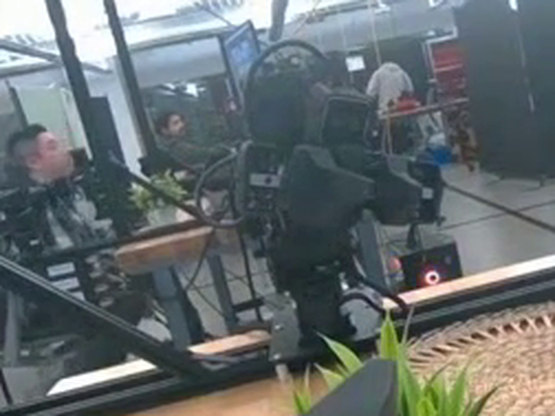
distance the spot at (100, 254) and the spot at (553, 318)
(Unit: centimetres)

169

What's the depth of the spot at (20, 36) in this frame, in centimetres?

478

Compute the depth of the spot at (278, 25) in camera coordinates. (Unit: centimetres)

506

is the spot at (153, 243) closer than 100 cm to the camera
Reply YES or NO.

NO

